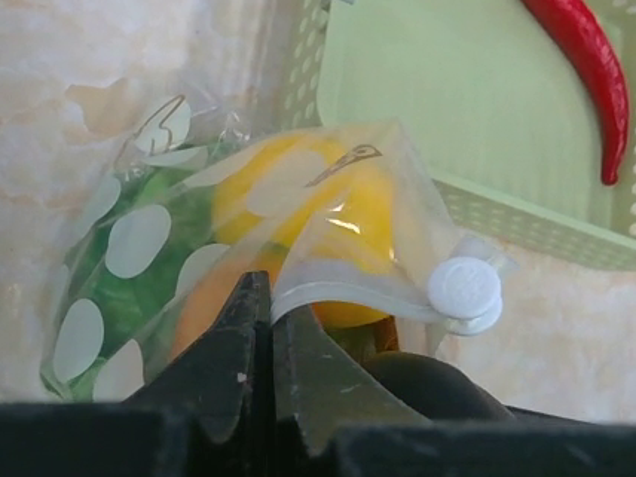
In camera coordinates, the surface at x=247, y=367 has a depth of 4 in.
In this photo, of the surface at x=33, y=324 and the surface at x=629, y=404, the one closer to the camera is the surface at x=33, y=324.
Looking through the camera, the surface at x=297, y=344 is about 4 in away.
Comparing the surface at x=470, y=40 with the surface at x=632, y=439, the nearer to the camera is the surface at x=632, y=439.
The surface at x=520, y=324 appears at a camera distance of 17 in.
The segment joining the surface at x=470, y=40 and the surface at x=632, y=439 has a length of 17 in.
